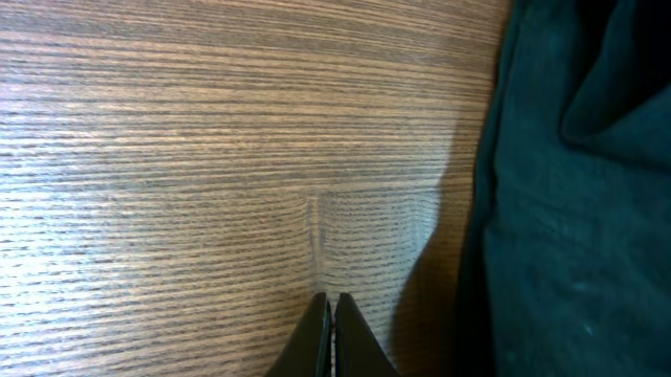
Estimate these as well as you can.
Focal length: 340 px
camera-nearest of the spot at [363, 347] and the spot at [235, 234]	The spot at [363, 347].
measured depth of the spot at [133, 290]	8.6 centimeters.
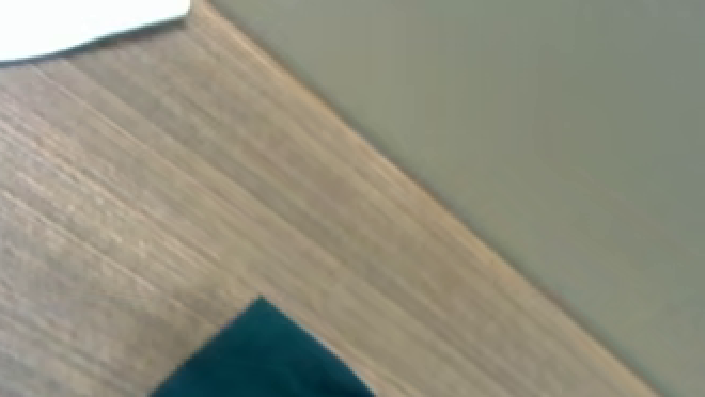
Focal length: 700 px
camera-nearest of the spot at [253, 26] and the spot at [120, 235]	The spot at [120, 235].
measured depth of the spot at [601, 97]	35.2 centimeters.
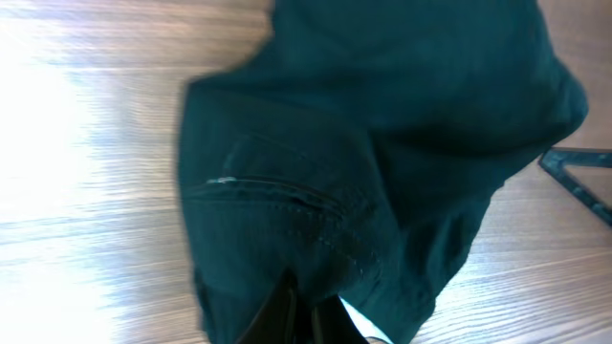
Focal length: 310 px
measured depth of the spot at [222, 84]	24.0 centimeters.
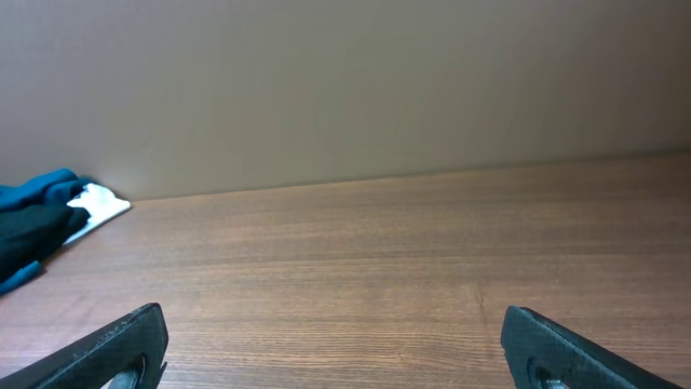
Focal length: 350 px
measured depth of the spot at [476, 53]	51.0 centimeters.
